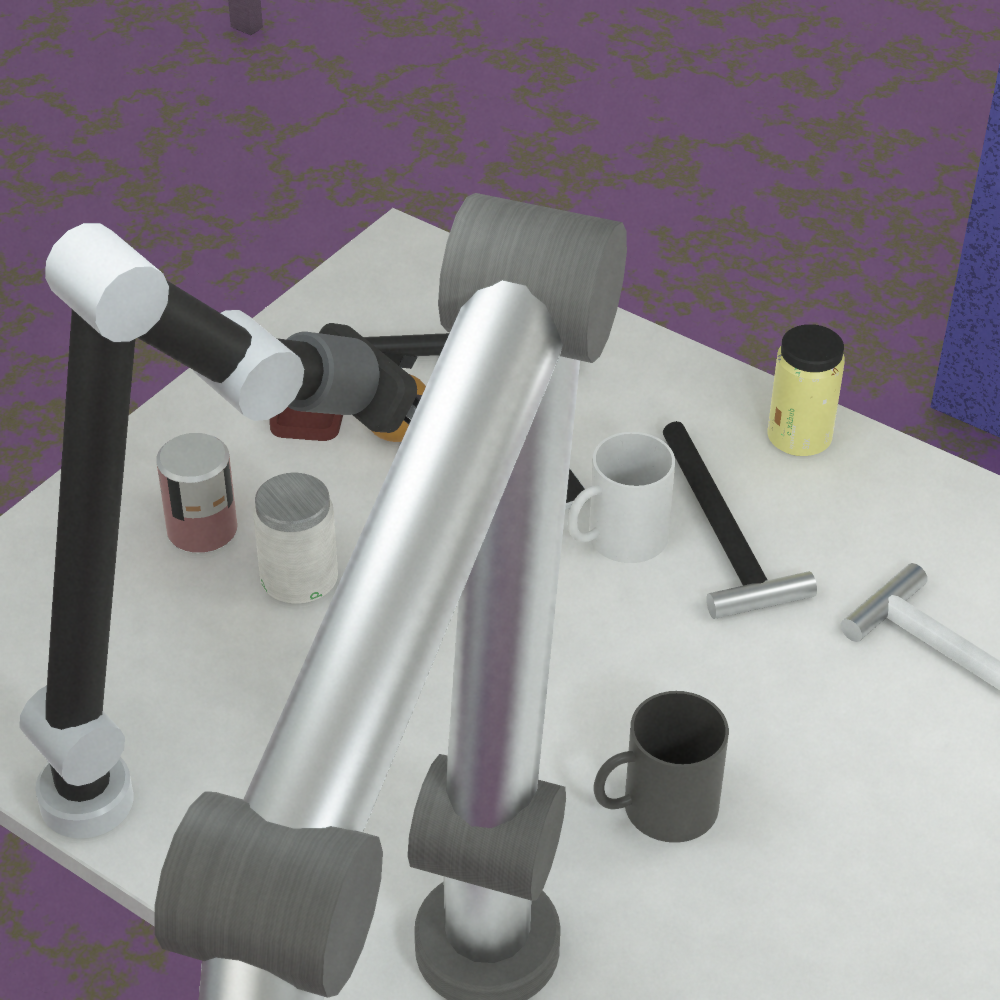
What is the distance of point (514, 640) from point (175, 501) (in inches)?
26.45

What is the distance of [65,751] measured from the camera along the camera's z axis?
71.25 inches

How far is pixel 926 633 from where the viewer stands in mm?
2059

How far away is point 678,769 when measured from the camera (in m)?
1.824

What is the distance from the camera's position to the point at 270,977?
1.186 meters

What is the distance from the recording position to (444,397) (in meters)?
1.331

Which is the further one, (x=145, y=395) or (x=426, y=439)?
(x=145, y=395)

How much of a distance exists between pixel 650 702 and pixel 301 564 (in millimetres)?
400

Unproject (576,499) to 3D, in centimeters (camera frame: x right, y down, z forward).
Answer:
(7.8, -0.1, 209.7)

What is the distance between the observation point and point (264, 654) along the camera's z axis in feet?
6.757

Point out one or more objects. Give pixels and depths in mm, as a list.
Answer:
- jar (295, 538): 2037 mm

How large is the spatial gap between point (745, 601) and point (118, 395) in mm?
740

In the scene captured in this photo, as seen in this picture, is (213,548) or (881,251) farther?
(881,251)

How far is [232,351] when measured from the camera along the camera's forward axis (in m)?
1.662

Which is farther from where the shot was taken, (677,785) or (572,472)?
(572,472)

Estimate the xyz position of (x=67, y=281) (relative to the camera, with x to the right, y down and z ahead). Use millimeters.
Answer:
(-327, -165, 1564)

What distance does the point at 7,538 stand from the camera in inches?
85.59

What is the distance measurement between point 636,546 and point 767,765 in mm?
291
